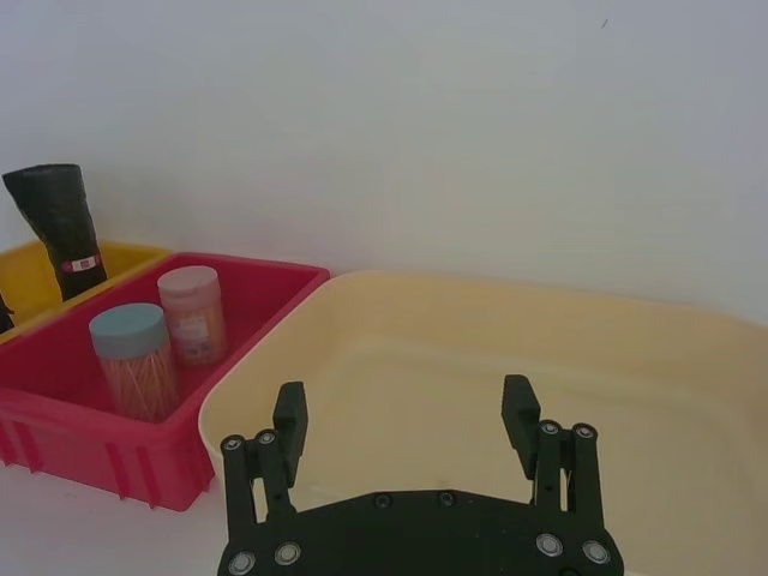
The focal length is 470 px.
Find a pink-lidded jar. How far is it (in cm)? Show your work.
Location: (190, 293)
Edge pixels: (185, 267), (202, 363)
Apparent size = √((202 − 185)² + (363 − 267)²) = 97 px
Actual size ≈ 8.7 cm
Distance = focal length × actual size / apparent size = 470 × 8.7 / 97 = 42.2 cm
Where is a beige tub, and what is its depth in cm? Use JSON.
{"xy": [403, 357], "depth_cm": 43.5}
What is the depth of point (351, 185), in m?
0.43
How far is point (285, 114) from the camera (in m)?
0.42
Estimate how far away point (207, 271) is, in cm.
41.6
